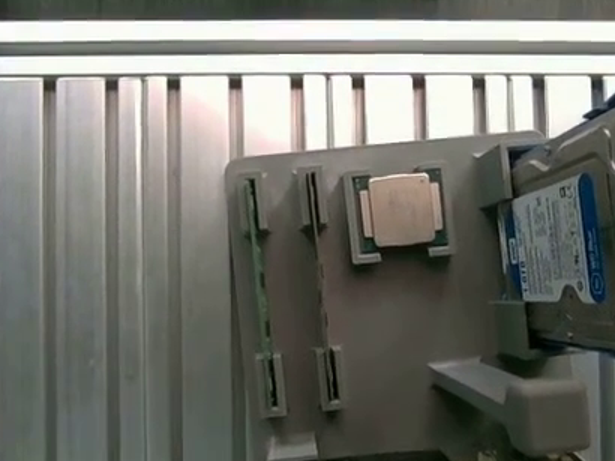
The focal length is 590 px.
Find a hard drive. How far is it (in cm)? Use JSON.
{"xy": [597, 221], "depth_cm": 25.8}
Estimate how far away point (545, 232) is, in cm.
30.8
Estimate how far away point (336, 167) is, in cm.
37.5
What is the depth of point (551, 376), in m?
0.375
